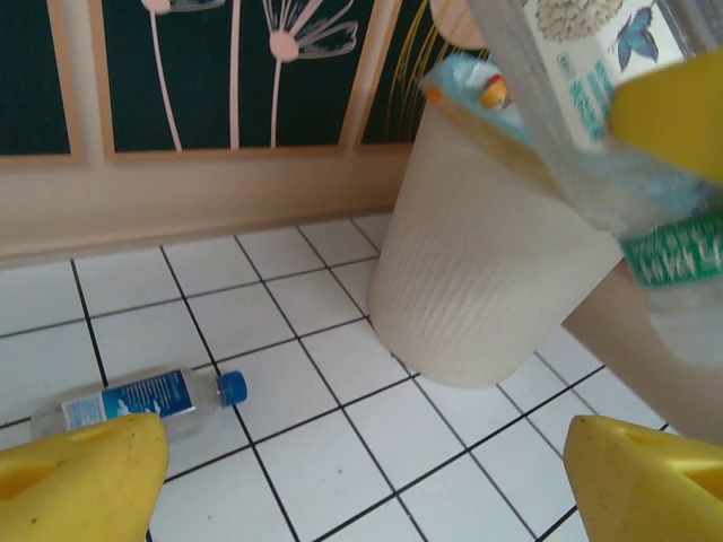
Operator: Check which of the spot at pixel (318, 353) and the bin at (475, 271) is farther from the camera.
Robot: The spot at pixel (318, 353).
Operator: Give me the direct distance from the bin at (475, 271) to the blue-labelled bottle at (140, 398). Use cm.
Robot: 30.9 centimeters.
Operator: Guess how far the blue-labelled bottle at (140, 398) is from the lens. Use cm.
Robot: 36.0 centimeters.
